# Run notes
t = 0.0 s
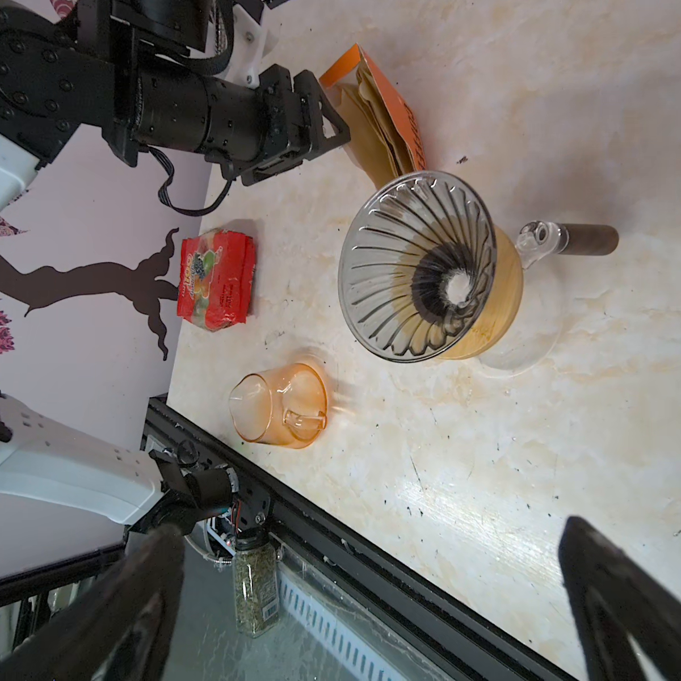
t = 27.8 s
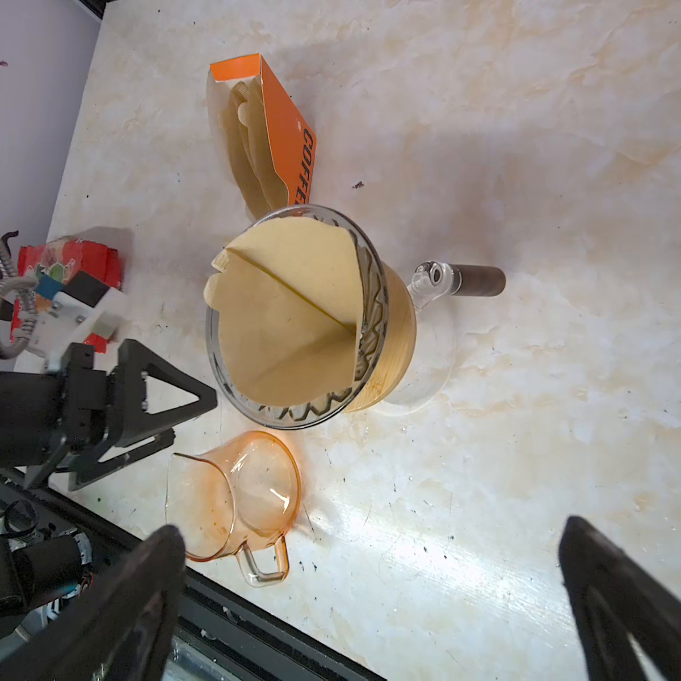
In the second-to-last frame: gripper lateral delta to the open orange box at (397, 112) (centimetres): 3.5 right
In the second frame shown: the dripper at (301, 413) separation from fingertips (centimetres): 9.4
